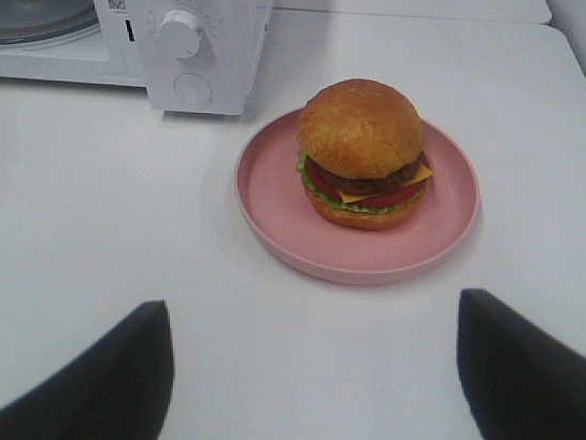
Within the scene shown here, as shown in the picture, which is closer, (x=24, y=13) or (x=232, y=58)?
(x=232, y=58)

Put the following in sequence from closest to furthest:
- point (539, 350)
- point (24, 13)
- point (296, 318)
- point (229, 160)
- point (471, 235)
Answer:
point (539, 350) → point (296, 318) → point (471, 235) → point (229, 160) → point (24, 13)

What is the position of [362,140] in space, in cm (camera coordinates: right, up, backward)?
(5.2, 5.9, -39.7)

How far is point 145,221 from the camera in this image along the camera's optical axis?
461 millimetres

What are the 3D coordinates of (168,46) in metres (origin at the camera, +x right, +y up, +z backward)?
(-0.106, 0.147, -0.455)

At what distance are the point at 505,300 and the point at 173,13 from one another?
0.35 meters

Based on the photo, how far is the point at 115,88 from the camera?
0.58 m

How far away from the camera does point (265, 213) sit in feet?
1.51

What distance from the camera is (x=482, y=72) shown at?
60.6 centimetres

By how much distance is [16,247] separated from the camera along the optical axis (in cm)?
44.3

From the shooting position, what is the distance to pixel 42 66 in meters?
0.54

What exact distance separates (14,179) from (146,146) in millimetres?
117

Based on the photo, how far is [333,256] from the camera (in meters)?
0.43

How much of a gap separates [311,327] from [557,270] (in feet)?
0.67

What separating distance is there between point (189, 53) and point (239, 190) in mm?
127

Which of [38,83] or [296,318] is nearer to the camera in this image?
[296,318]

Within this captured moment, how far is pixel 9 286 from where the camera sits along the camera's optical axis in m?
0.42

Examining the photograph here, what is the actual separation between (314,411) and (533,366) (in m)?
0.29

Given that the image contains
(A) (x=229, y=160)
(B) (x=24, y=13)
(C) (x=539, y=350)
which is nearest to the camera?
(C) (x=539, y=350)

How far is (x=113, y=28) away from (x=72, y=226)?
0.17 meters

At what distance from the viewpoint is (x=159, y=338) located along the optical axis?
0.11 m

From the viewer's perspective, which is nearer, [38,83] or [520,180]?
[520,180]

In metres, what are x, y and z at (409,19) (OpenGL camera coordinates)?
(0.150, 0.259, -0.682)
